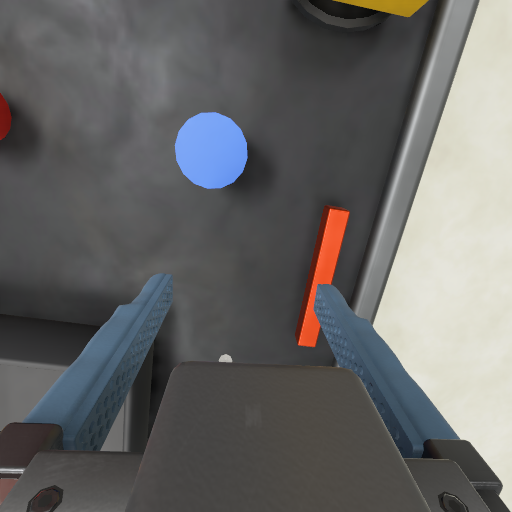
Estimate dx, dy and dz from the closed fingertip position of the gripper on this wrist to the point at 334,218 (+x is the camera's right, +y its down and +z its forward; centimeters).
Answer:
(6.9, -5.1, 6.8)

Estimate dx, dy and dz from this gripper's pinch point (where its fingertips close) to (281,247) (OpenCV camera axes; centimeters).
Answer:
(2.9, -2.8, 9.3)

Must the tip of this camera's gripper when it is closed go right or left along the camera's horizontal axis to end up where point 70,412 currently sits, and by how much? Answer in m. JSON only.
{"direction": "left", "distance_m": 0.040}

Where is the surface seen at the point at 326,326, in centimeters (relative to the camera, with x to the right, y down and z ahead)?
(3.5, 3.5, 14.5)

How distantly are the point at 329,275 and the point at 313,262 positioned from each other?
18 millimetres

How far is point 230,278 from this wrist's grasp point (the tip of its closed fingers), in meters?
0.103

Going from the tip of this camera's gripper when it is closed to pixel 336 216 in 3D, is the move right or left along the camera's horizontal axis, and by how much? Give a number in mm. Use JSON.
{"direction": "right", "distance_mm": 71}

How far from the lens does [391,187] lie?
0.780 feet

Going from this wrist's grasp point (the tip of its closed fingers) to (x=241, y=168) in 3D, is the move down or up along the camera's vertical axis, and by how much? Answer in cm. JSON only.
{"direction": "up", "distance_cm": 7.5}

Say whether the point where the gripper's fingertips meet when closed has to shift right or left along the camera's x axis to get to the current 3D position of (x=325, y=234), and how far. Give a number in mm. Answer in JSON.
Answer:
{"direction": "right", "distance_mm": 63}

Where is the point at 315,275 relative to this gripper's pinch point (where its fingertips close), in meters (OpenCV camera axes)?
(0.057, -0.004, 0.084)

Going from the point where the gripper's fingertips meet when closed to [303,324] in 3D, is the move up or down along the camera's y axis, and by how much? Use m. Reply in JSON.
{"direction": "down", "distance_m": 0.041}

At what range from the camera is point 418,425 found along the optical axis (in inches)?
3.07

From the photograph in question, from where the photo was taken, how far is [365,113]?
0.229 metres

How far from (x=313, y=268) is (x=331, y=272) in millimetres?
15

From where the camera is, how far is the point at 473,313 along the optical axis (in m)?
1.273

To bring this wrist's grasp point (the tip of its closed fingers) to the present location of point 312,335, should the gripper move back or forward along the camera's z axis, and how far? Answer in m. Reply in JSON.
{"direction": "forward", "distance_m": 0.102}

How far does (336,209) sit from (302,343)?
0.126 metres

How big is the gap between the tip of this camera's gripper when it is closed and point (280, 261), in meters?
0.103

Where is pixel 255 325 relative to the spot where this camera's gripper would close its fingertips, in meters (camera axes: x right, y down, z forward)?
(0.006, 0.047, 0.117)
